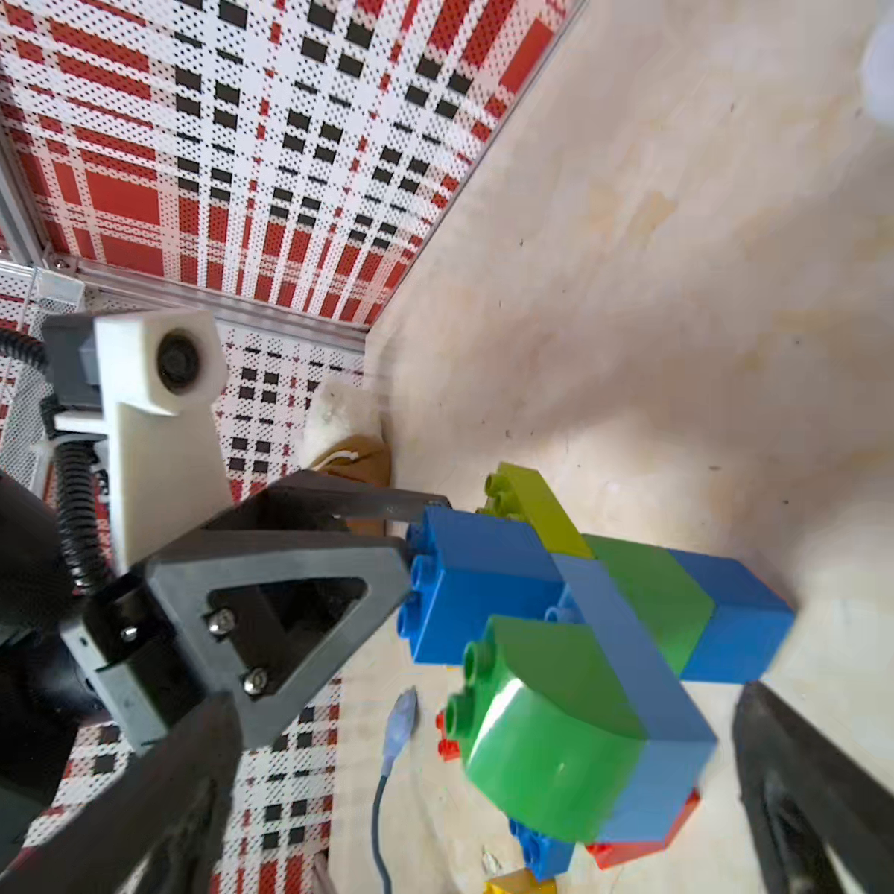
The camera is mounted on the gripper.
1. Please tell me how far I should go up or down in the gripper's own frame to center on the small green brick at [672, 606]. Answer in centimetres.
down 3.2
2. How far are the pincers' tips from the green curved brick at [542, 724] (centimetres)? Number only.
2.2
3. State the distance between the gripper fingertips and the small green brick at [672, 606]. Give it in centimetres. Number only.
9.5
